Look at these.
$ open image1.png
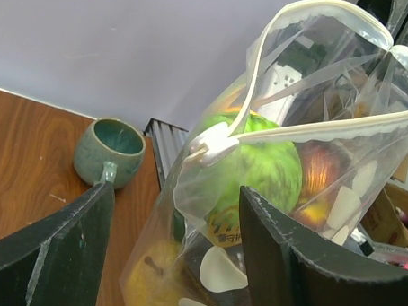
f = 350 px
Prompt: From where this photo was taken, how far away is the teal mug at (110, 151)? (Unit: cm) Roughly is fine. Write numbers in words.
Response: fifty-one centimetres

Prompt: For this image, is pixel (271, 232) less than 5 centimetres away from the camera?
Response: nope

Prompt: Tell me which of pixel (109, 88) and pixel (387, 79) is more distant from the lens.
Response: pixel (109, 88)

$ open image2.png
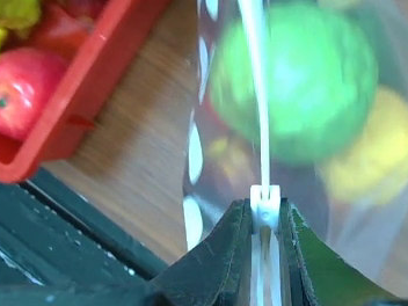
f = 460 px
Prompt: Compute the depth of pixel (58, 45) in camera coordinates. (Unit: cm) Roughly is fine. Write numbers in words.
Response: forty-three centimetres

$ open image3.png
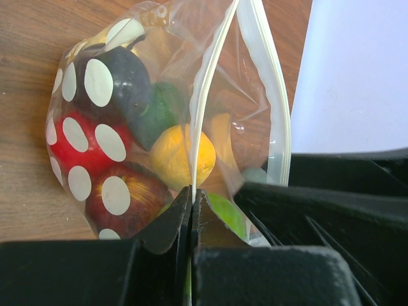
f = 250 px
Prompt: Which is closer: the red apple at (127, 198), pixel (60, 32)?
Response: the red apple at (127, 198)

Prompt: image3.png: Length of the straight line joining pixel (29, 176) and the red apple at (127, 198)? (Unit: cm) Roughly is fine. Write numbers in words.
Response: sixteen centimetres

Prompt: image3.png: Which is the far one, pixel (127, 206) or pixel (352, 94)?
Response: pixel (352, 94)

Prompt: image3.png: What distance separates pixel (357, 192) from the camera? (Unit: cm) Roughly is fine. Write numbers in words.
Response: fourteen centimetres

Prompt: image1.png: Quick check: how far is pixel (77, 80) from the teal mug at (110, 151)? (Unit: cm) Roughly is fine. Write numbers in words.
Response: twenty-seven centimetres

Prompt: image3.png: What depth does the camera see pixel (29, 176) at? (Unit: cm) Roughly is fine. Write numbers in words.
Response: twenty-six centimetres

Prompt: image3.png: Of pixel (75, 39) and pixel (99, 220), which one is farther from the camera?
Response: pixel (75, 39)

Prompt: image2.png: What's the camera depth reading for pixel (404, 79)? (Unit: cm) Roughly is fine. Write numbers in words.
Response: thirty-four centimetres

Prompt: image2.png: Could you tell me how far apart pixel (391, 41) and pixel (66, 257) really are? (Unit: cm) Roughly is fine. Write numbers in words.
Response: thirty-four centimetres

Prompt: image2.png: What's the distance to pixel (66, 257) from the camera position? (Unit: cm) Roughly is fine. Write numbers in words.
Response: forty-three centimetres

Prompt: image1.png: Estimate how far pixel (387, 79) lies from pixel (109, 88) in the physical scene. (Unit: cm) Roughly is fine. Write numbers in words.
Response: sixty-one centimetres

